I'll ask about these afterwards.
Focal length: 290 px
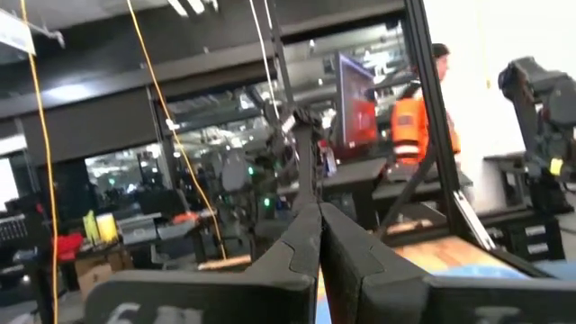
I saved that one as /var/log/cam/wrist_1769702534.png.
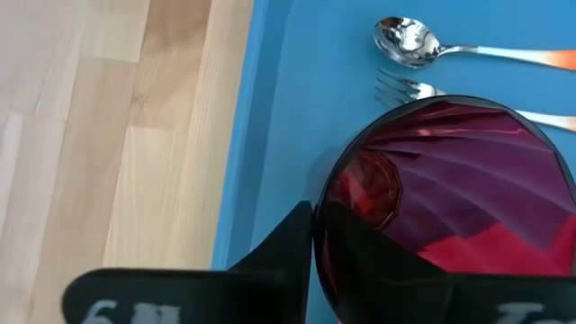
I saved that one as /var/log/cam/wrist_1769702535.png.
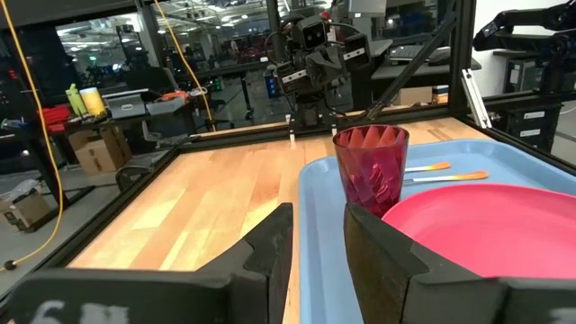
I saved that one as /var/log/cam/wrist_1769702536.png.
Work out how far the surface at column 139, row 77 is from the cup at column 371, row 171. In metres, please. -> 3.01 m
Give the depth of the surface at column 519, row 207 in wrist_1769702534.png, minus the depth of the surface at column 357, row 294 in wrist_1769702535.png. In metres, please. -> 0.73 m
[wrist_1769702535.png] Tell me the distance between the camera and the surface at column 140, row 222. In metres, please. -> 0.22 m
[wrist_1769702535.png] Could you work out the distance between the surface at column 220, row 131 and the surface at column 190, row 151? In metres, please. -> 0.03 m
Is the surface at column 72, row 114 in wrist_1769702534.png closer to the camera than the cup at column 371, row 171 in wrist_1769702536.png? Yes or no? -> no
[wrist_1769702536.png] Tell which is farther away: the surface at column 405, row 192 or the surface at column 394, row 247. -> the surface at column 405, row 192
